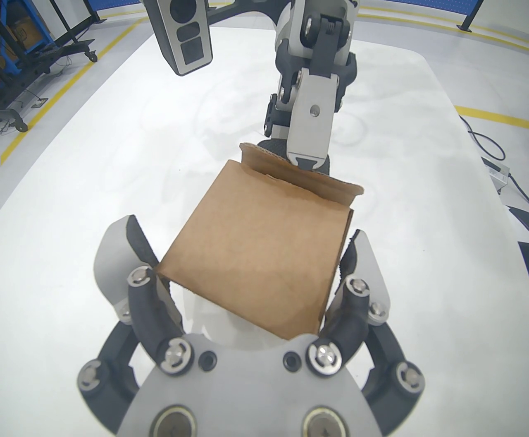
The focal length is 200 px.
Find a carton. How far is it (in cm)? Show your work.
Location: (256, 248)
Edges: (193, 212), (337, 268)
Apparent span = sqrt((337 - 193)**2 + (268 - 212)**2) = 155 px
Real span ~ 8.2 cm
Depth = focal length * real span / apparent span = 200 * 8.2 / 155 = 10.6 cm
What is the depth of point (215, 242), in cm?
10.2
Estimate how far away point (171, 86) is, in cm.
31.2
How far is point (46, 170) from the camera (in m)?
0.234
